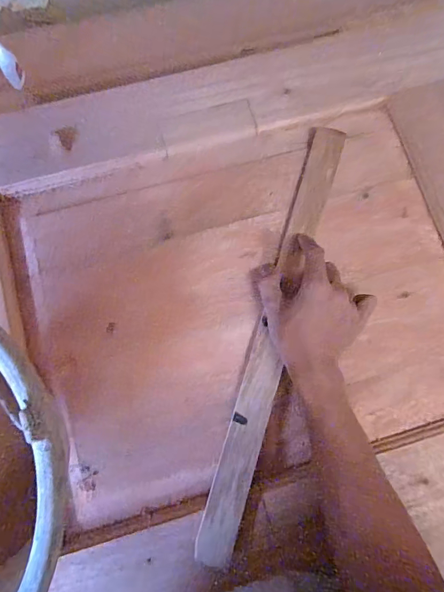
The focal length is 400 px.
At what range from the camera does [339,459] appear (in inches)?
15.08

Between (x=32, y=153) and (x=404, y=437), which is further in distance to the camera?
(x=32, y=153)

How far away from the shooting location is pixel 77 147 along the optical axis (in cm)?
48.3

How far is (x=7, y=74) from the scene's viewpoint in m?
0.57

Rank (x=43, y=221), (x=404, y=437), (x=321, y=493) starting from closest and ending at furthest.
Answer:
(x=321, y=493), (x=404, y=437), (x=43, y=221)

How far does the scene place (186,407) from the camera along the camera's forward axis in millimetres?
437

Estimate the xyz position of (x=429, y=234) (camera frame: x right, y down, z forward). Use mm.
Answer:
(249, -74, 476)

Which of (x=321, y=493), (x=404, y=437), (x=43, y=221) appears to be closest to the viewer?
(x=321, y=493)

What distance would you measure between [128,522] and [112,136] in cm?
43.6

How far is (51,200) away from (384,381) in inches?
17.25

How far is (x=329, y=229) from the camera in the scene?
46.2cm

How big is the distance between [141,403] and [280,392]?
153 millimetres

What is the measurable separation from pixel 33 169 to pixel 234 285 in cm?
27.8

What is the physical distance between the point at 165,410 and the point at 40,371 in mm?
141

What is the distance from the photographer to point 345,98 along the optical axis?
50.9 centimetres

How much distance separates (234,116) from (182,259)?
198mm

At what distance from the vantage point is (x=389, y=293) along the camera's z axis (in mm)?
452

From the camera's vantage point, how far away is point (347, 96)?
20.22 inches

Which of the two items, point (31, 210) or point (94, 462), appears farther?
point (31, 210)

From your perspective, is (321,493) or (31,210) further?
(31,210)

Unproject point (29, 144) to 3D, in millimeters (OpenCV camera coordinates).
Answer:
(-231, -182, 476)

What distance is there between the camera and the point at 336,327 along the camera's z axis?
39.5 centimetres

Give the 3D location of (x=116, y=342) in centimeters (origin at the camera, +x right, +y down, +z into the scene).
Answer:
(-11.8, 5.3, 44.6)
